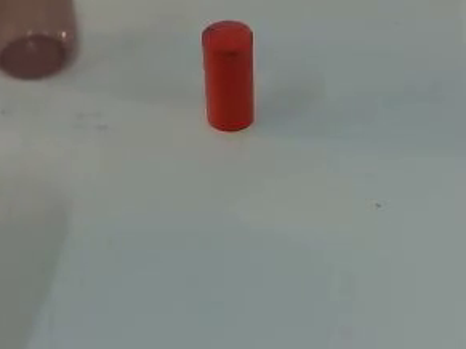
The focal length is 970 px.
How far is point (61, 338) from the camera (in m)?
0.491
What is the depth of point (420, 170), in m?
0.572
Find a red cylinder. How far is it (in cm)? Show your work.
Pixel: (226, 39)
Edge pixels: (226, 21), (230, 130)
Size in the image = sqrt((230 - 226)^2 + (130 - 21)^2) = 109 px
Real size: about 6.4 cm
Depth = focal length * real size / size in the image = 970 * 6.4 / 109 = 57.0 cm
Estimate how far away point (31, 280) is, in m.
0.517
